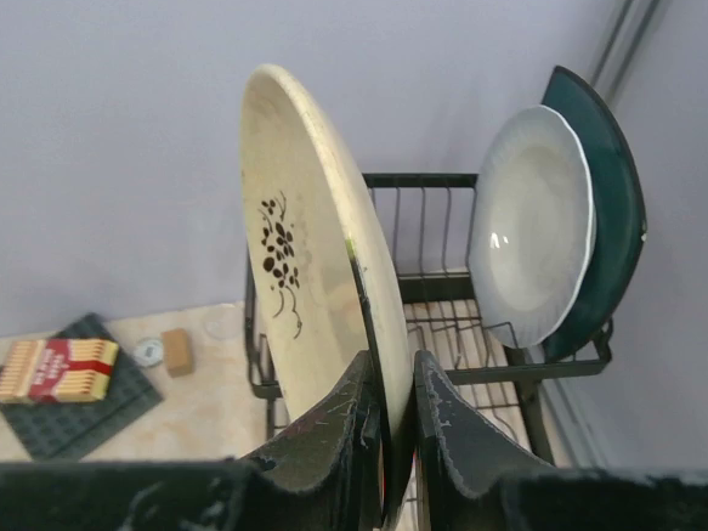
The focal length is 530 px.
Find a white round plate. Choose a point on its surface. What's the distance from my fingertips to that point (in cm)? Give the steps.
Where the fingertips would meet: pixel (396, 359), depth ≈ 14.9 cm
White round plate: pixel (533, 229), depth ≈ 39.5 cm
Ahead = object depth − fingertip depth = 39.5 − 14.9 = 24.6 cm
Right of the fingertips ≈ 9.6 cm
Down from the fingertips ≈ -6.4 cm
Straight-line distance = √(ahead² + right² + down²) = √(24.6² + 9.6² + (-6.4)²) = 27.2 cm
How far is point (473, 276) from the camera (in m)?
0.466
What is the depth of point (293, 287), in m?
0.217
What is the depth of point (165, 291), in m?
0.624
